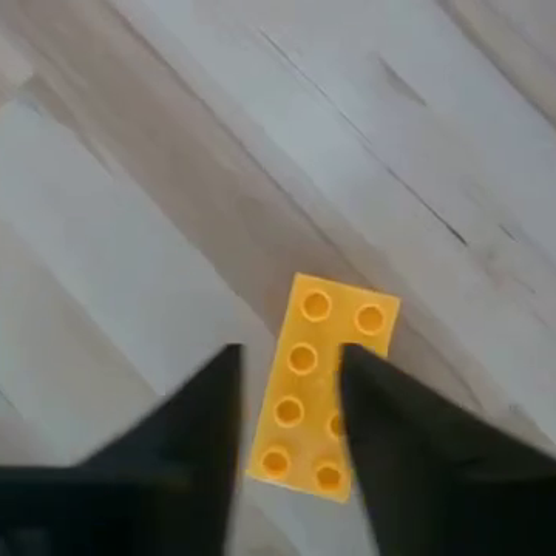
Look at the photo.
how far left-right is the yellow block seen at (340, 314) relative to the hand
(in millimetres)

17mm to the right

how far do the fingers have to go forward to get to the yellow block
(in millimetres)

37mm

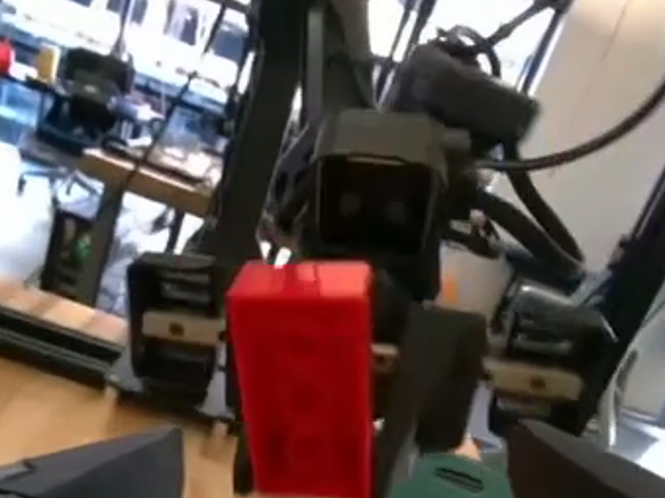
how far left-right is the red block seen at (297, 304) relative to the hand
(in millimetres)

8mm to the left

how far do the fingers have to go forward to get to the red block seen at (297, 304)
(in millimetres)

44mm

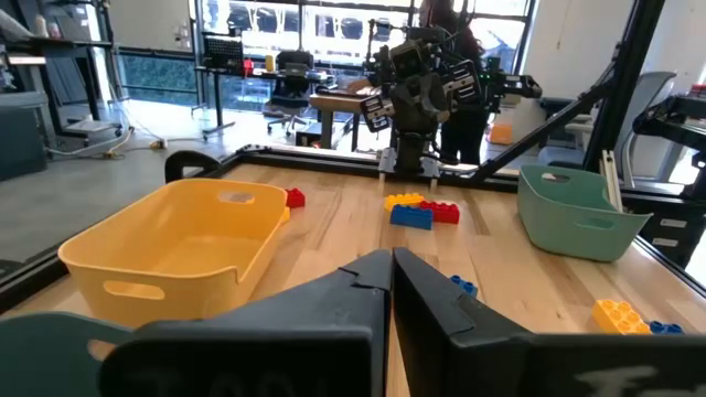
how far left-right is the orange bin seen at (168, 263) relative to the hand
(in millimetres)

225mm to the left

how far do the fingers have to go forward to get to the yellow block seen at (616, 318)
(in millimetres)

196mm

